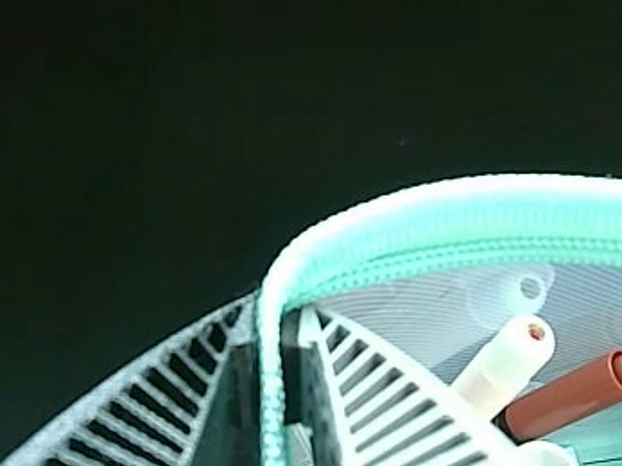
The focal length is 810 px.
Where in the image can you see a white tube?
[501,364]

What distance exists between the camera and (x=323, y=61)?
317 millimetres

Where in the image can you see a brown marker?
[572, 395]

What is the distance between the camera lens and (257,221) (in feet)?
0.999

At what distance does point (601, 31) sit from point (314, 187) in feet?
0.424

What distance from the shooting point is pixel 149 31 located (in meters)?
0.315

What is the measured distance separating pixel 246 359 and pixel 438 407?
1.42 inches

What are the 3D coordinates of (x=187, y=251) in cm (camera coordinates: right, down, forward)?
(-4.5, 0.7, 30.0)

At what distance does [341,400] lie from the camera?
4.26 inches

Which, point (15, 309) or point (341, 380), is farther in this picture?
point (15, 309)

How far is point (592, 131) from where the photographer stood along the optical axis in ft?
1.021

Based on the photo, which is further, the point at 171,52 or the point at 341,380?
the point at 171,52

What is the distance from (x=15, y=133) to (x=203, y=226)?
3.10 inches

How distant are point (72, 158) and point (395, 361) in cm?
22.0

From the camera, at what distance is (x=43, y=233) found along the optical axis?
0.298 meters

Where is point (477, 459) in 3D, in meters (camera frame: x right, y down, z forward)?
(0.019, 0.026, 0.096)

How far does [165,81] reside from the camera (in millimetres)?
311

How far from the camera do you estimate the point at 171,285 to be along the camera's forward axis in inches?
11.71

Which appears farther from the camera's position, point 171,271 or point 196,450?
point 171,271
